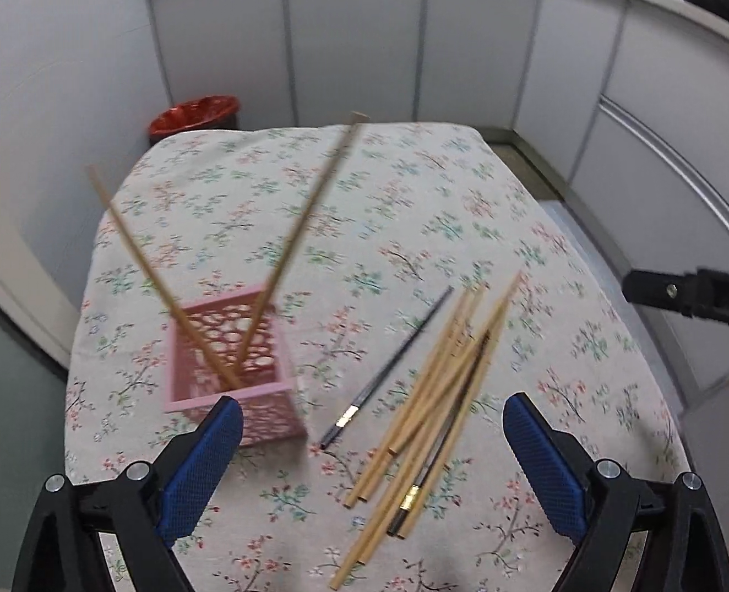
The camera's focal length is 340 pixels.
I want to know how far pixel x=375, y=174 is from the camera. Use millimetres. It's about 449 mm away.
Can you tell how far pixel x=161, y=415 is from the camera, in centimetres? Close to 24.6 cm.
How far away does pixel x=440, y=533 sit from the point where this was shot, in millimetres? 194 mm from the camera.
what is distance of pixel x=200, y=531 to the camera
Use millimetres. Estimated at 188 mm.
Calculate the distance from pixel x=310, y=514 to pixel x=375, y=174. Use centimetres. About 40.9 cm apart.
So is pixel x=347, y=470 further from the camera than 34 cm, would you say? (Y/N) N
